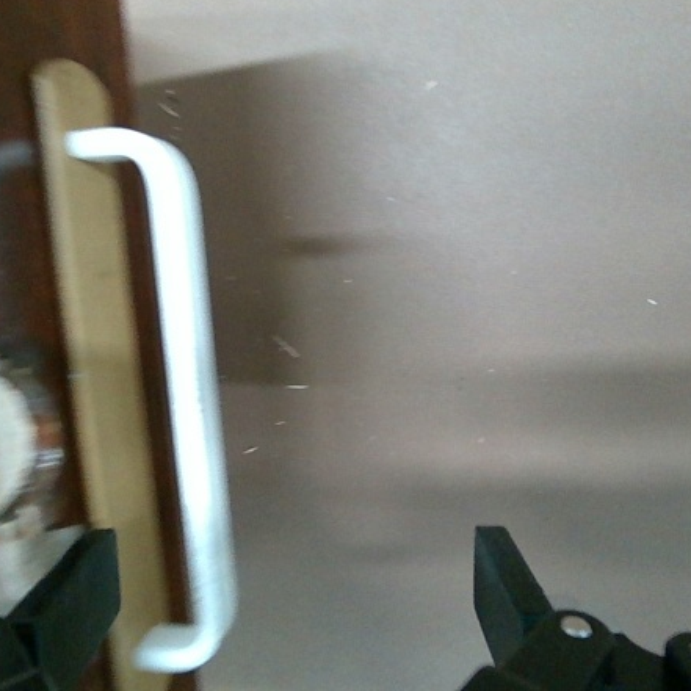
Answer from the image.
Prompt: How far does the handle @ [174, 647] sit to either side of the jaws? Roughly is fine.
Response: 4cm to the left.

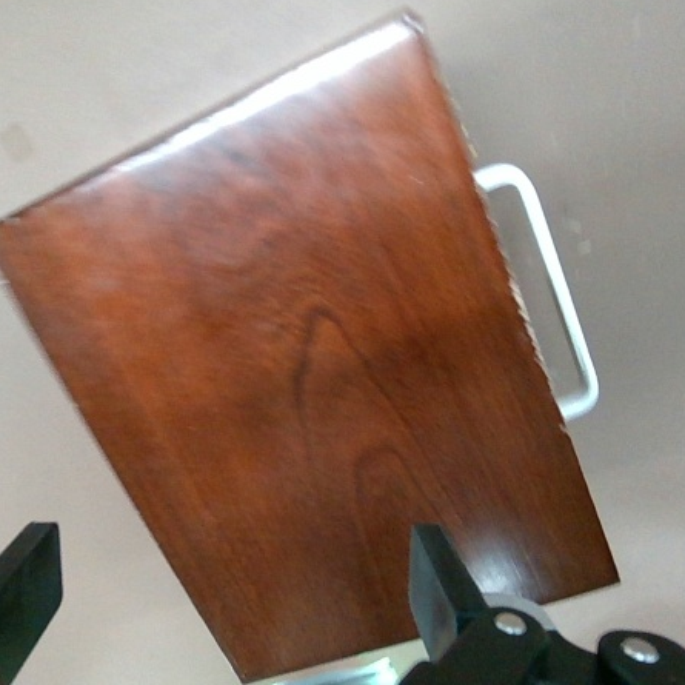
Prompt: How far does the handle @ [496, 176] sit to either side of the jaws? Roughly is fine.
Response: 19cm to the right.

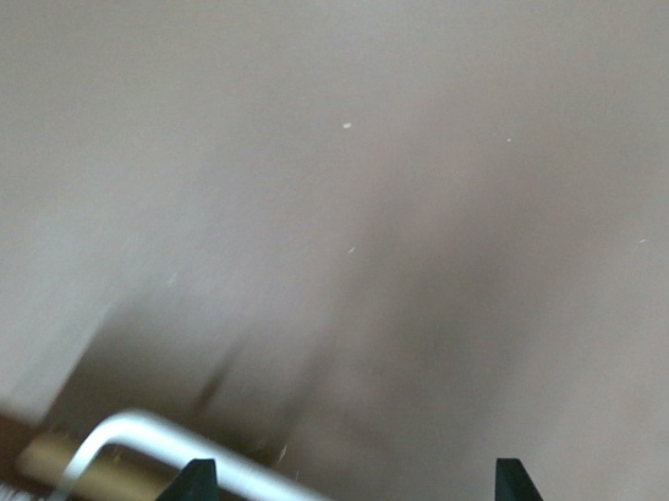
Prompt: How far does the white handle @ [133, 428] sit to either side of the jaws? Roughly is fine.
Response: 14cm to the left.

